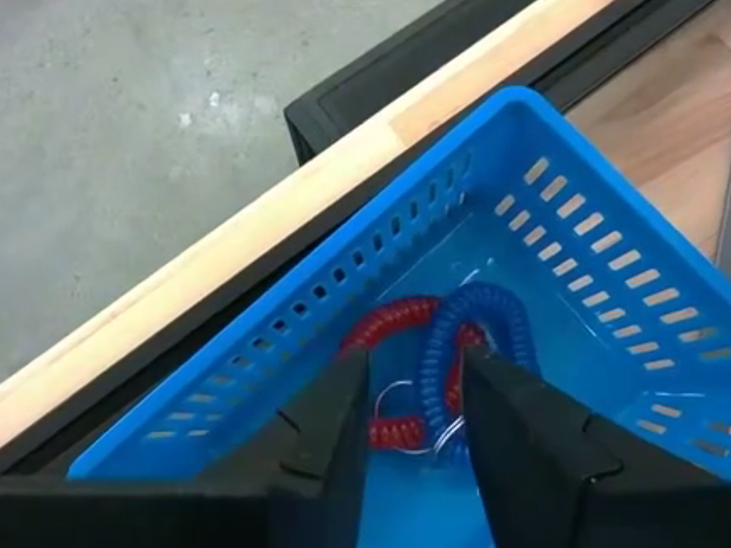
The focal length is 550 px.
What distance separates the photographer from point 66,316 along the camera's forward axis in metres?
1.014

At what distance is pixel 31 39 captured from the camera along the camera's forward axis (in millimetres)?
1116

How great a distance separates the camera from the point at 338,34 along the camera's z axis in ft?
3.603

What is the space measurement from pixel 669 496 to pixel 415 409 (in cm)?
13.4

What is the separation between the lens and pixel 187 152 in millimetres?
1063

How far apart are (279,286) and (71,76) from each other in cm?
119.7

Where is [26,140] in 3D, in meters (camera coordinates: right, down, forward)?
(-0.676, -0.266, 1.078)

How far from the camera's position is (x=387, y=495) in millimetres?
174

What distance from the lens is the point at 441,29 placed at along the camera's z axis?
0.562 metres

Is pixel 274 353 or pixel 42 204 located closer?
pixel 274 353

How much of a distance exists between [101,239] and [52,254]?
0.318 ft

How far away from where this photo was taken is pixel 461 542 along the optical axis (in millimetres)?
172

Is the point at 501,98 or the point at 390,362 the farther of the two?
the point at 390,362

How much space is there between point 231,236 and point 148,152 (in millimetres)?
981

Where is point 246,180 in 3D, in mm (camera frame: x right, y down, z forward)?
(-229, -180, 1049)

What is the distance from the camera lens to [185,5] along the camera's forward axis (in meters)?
1.119

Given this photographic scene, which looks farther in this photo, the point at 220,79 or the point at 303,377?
the point at 220,79
